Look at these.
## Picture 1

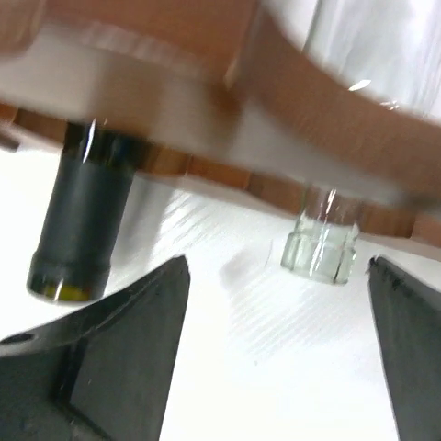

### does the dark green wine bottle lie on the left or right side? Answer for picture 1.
Left

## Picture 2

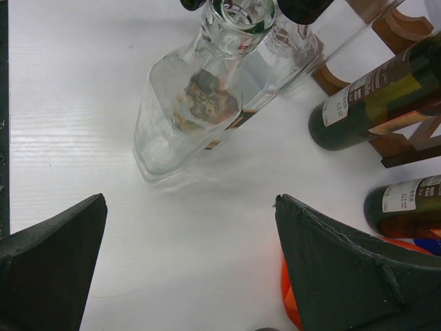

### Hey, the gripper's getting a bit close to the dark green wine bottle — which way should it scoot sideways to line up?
Right

